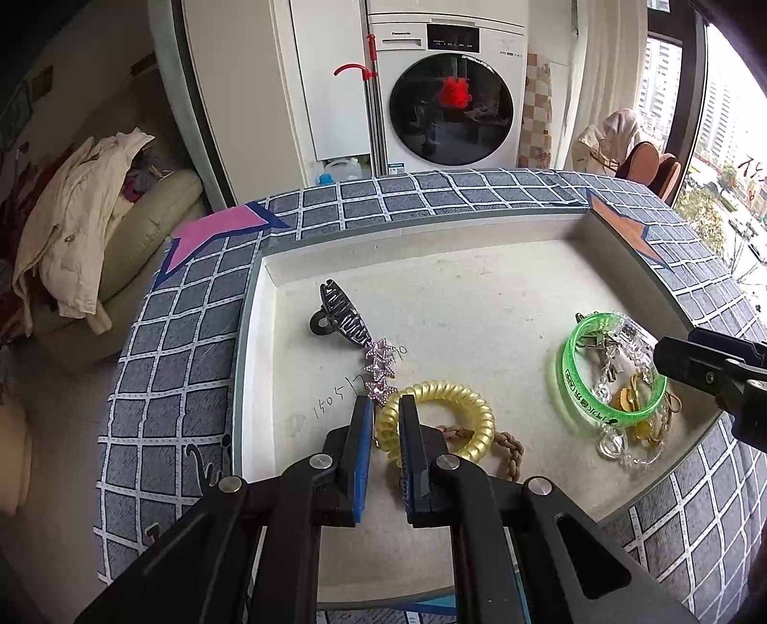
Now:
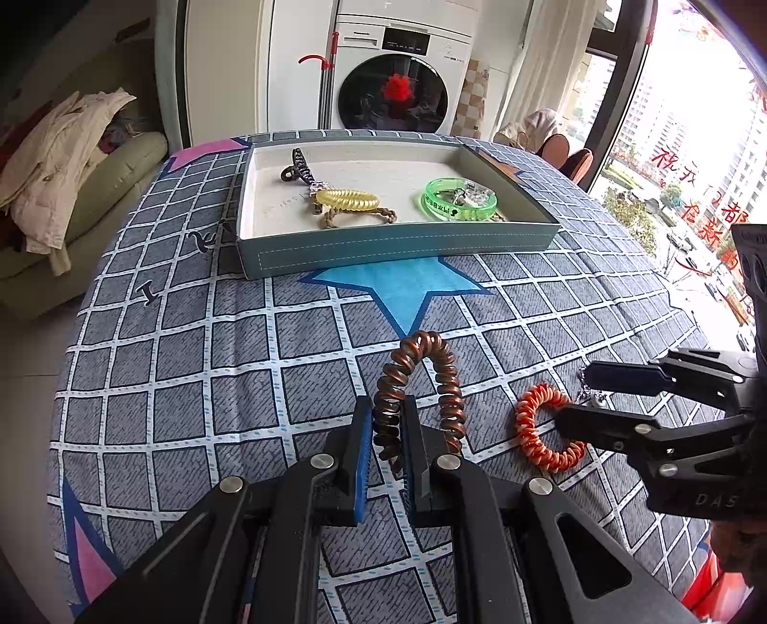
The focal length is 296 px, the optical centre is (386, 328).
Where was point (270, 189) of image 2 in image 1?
[295, 356]
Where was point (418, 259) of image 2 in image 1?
hidden
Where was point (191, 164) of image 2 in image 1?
[193, 259]
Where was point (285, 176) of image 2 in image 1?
[318, 328]
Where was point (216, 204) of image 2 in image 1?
[217, 382]
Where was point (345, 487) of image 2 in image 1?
on the gripper
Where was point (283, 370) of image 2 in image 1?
out of view
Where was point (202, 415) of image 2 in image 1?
out of view
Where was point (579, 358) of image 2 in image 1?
out of view
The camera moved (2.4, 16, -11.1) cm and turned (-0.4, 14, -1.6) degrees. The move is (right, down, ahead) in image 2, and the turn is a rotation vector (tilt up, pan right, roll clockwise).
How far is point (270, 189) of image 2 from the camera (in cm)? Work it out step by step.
Same point in image 1: (295, 356)
Lens distortion: too large to triangulate
Depth by eye ≈ 27.1 cm
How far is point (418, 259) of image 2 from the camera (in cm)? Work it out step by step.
Same point in image 1: hidden, so can't triangulate
Depth by eye ≈ 23.2 cm
